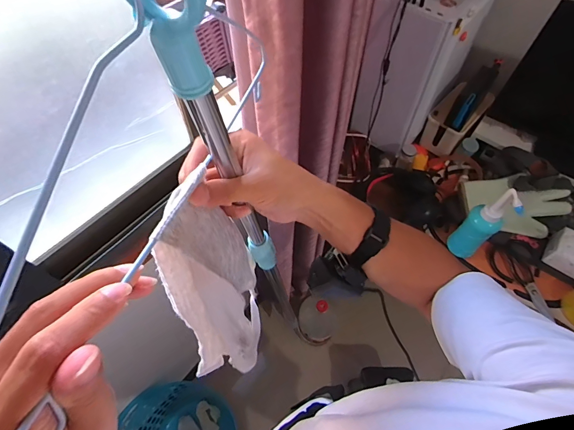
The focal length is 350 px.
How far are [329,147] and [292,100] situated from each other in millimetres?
197

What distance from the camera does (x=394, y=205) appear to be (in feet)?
3.263

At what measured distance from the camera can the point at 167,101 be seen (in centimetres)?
62.0

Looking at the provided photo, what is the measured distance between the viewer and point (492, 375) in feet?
0.890

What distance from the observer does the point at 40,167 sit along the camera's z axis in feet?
1.578

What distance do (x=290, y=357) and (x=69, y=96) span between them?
131.4cm

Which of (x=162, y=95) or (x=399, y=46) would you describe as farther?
(x=399, y=46)

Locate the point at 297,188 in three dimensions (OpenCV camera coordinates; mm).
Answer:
(9, -23, 295)

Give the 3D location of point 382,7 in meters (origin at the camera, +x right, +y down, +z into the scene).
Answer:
(0.216, -0.467, 0.767)

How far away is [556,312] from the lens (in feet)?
2.679

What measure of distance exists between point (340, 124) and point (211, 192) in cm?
48.5

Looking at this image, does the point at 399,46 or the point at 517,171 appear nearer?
the point at 399,46

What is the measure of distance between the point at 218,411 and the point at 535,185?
1.351m

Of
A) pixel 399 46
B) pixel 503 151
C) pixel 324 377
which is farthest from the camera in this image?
pixel 324 377

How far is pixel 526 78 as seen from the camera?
105.9 cm

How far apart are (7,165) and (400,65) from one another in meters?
0.760

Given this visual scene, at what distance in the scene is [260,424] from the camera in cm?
136.5

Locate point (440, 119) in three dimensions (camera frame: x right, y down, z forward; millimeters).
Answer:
(451, -279, 988)

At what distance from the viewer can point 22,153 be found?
46.9 cm

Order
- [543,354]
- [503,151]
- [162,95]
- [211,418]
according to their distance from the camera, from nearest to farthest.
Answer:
[543,354] → [162,95] → [503,151] → [211,418]

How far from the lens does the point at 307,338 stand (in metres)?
1.406

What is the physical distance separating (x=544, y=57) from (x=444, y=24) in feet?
1.590

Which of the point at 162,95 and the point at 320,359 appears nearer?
the point at 162,95
